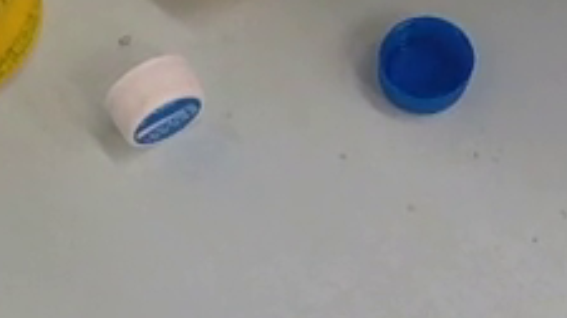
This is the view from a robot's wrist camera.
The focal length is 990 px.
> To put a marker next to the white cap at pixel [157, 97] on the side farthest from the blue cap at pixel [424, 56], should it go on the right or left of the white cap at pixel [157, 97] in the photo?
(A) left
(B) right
(A)
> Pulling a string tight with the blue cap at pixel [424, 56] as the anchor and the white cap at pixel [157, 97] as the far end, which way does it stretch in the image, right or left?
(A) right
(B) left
(B)
